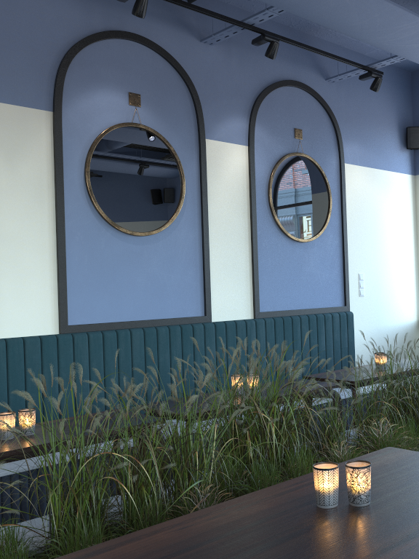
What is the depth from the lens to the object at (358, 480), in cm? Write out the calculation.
Opposite edges: (358, 460), (358, 506)
Physical size across the view ≈ 13.9 cm
Size in the image = 506 - 460 = 46 px
Focal length ≈ 650 px
Depth = focal length × physical size / size in the image = 650 × 13.9 / 46 = 196.4 cm
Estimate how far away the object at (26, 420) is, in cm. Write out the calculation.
Opposite edges: (26, 408), (26, 435)
Physical size across the view ≈ 12.9 cm
Size in the image = 435 - 408 = 27 px
Depth = focal length × physical size / size in the image = 650 × 12.9 / 27 = 310.6 cm
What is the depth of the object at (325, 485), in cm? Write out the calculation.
Opposite edges: (325, 461), (327, 508)
Physical size across the view ≈ 14.0 cm
Size in the image = √((327 - 325)² + (508 - 461)²) = 47 px
Depth = focal length × physical size / size in the image = 650 × 14.0 / 47 = 193.6 cm
